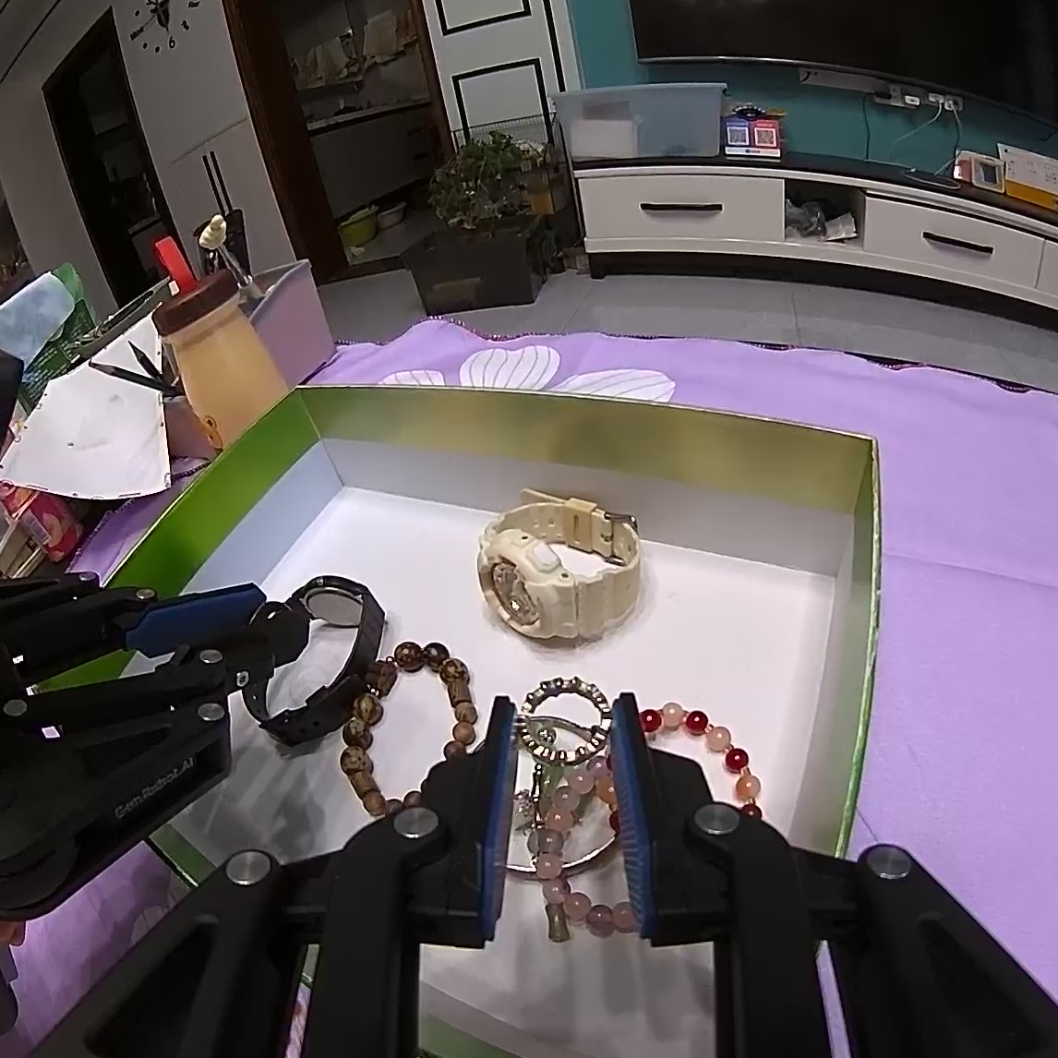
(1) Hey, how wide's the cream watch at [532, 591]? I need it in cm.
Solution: 6.1 cm
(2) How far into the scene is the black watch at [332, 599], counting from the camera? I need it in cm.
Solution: 22.8 cm
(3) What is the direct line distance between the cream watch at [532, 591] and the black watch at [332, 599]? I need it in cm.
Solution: 9.2 cm
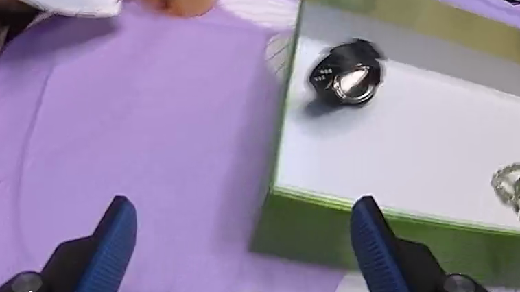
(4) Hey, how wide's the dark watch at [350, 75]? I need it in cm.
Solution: 5.7 cm
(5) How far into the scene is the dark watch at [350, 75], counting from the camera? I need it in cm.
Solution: 29.6 cm
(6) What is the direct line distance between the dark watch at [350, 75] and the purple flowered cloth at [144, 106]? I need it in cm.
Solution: 14.8 cm
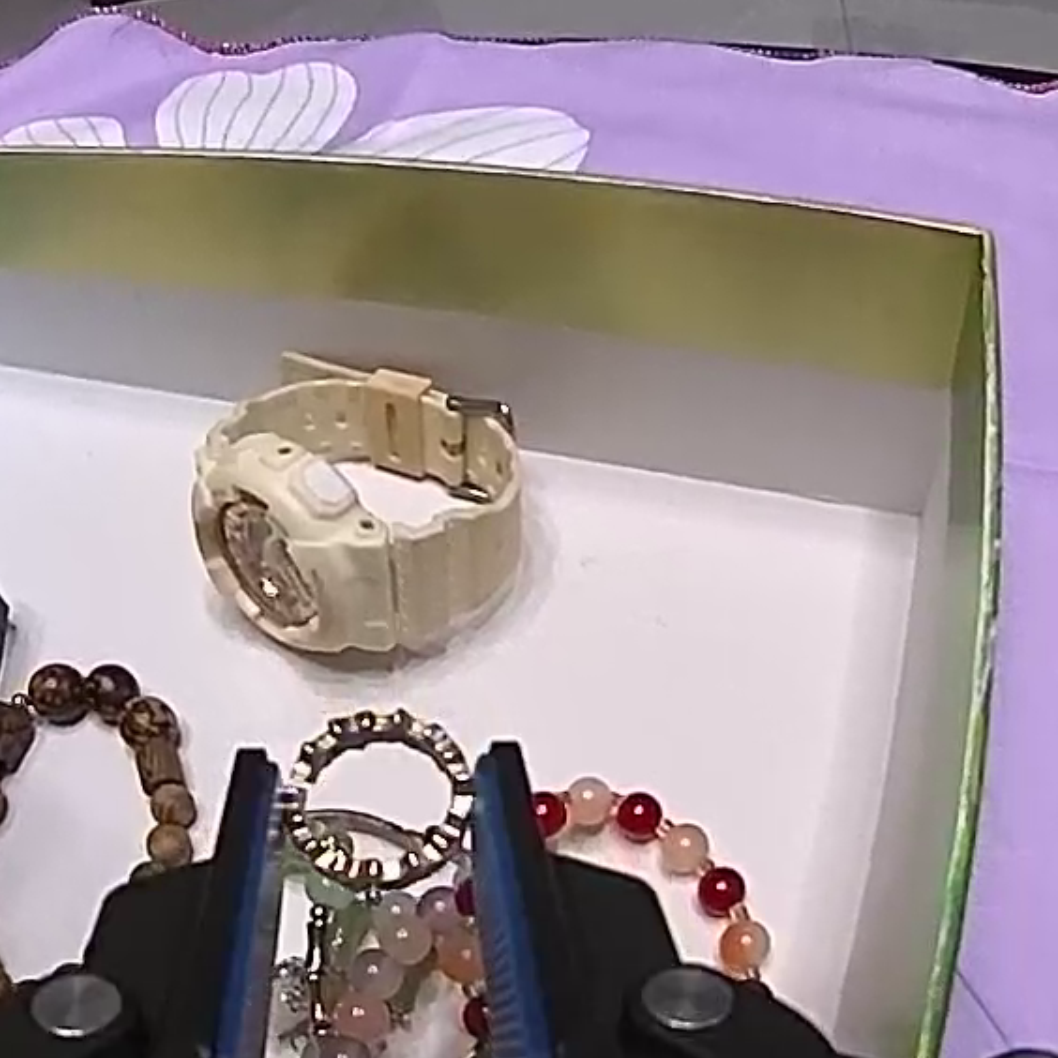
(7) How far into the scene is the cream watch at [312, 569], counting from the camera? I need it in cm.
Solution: 20.1 cm
